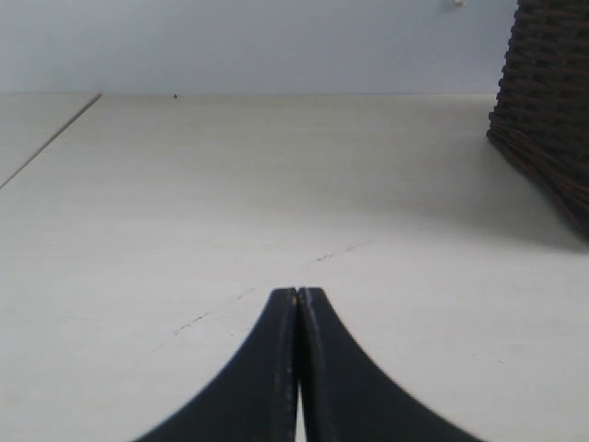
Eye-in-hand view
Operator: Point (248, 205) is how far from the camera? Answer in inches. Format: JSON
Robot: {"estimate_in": 17.4}
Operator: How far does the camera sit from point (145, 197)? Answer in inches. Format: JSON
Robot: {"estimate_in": 18.0}
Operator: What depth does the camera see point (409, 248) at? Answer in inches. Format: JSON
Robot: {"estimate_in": 15.1}
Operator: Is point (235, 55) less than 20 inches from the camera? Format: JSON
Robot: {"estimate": false}
